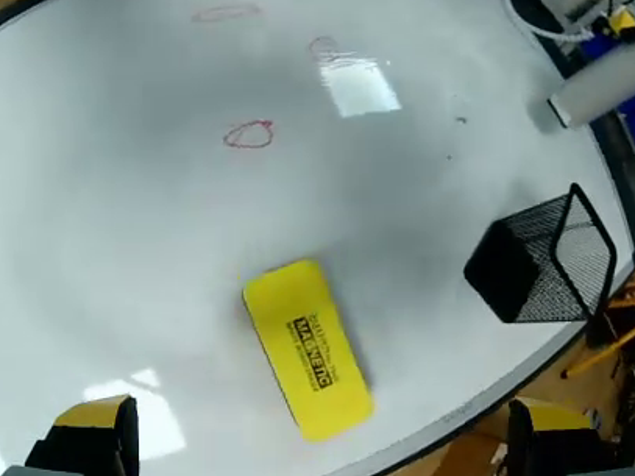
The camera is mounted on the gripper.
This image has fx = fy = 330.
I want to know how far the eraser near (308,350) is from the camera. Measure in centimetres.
About 19 centimetres from the camera.
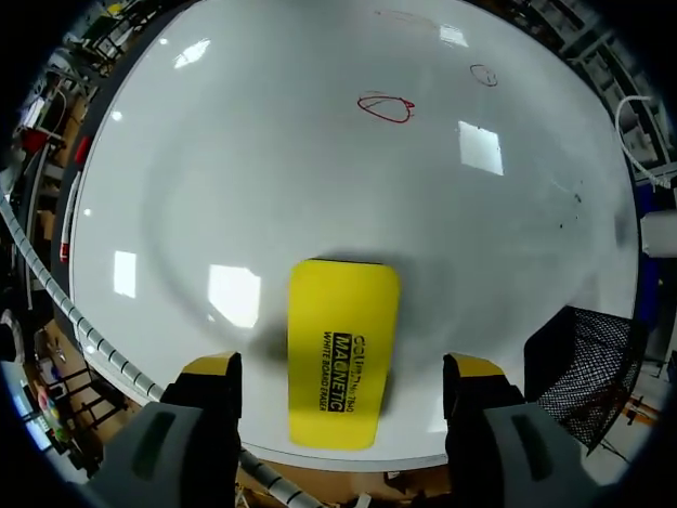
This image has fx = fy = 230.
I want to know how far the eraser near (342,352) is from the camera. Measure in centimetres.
About 10 centimetres from the camera.
